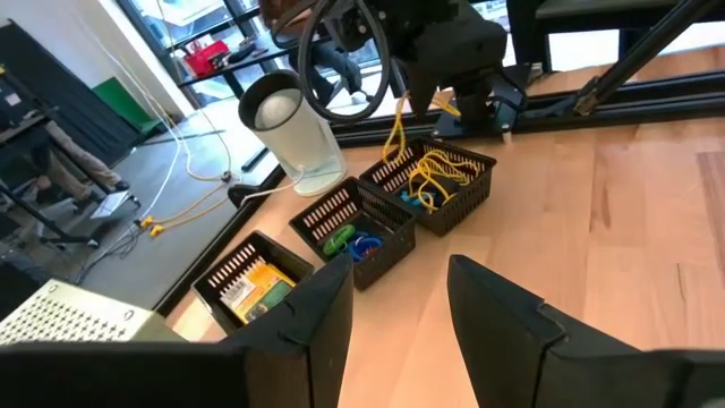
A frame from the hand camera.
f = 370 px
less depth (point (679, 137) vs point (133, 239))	point (679, 137)
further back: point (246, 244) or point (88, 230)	point (88, 230)
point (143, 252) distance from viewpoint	265 cm
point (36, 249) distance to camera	322 cm
